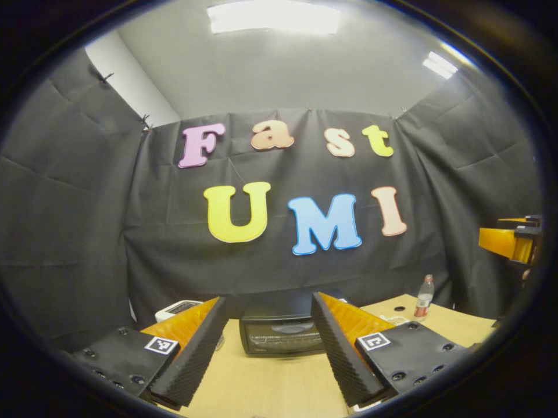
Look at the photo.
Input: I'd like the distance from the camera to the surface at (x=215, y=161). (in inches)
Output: 41.9in from the camera.
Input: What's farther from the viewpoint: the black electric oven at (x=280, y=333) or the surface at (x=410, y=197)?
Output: It's the surface at (x=410, y=197).
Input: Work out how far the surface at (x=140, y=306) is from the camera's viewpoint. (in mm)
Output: The surface at (x=140, y=306) sits about 731mm away.
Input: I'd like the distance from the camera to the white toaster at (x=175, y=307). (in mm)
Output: That's 562mm.
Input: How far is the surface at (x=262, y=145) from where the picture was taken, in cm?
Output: Estimated at 111.2cm.
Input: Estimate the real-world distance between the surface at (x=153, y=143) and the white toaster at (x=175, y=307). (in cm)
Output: Just about 127.6cm.
